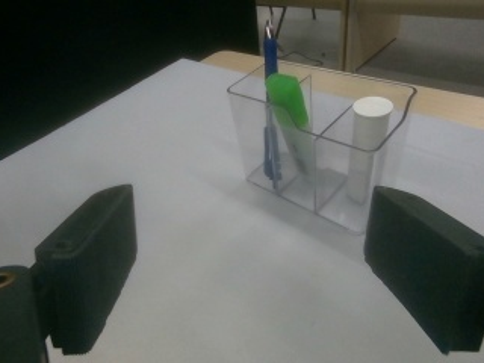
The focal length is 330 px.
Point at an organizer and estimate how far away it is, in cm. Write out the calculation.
Position in the image: (297, 159)
Endpoints: (230, 100), (384, 160)
Size in pixels = sqrt((384 - 230)**2 + (160 - 100)**2) = 165 px
Real size ~ 12.5 cm
Depth = focal length * real size / size in pixels = 330 * 12.5 / 165 = 25.0 cm
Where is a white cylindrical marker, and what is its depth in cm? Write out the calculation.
Position in the image: (372, 108)
Endpoints: (350, 197), (375, 97)
Size in pixels = sqrt((375 - 350)**2 + (197 - 97)**2) = 103 px
Real size ~ 7.5 cm
Depth = focal length * real size / size in pixels = 330 * 7.5 / 103 = 24.0 cm
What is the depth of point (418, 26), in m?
2.116
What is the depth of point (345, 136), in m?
0.247
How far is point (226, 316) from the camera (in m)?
0.237
